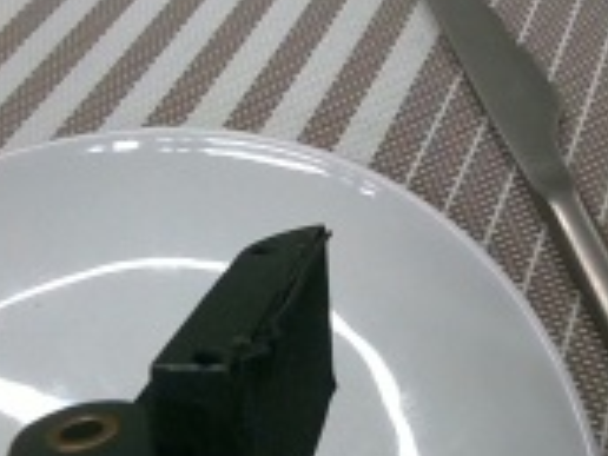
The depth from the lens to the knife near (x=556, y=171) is 189 mm.
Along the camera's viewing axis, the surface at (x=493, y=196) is 193 mm out.
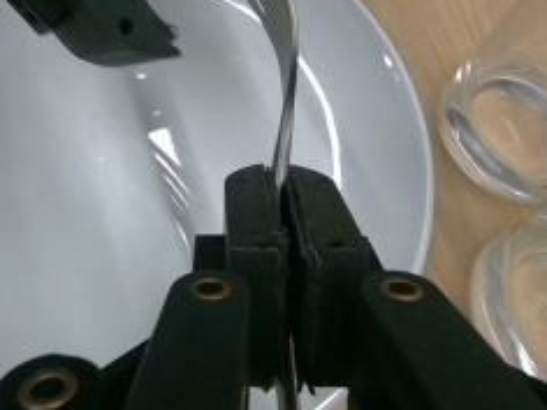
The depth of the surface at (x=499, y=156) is 187 mm.
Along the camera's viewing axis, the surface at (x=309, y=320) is 75 mm out.
